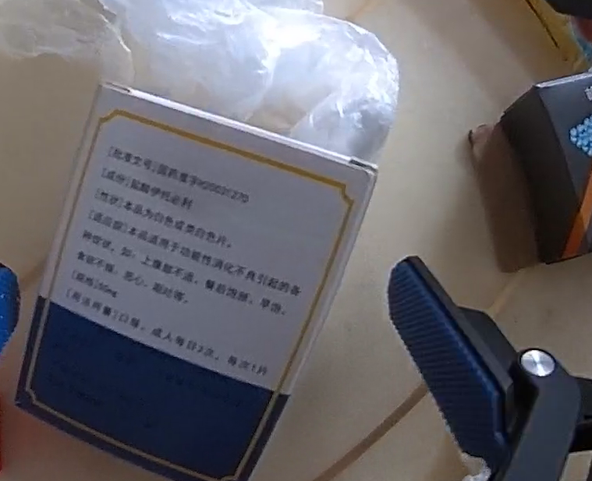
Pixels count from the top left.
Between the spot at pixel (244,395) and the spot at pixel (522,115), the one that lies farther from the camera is the spot at pixel (522,115).
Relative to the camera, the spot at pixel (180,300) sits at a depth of 9.7cm.
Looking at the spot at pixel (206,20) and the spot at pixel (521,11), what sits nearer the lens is the spot at pixel (206,20).
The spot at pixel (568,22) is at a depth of 14.1cm.
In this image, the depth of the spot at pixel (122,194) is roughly 9.3cm.
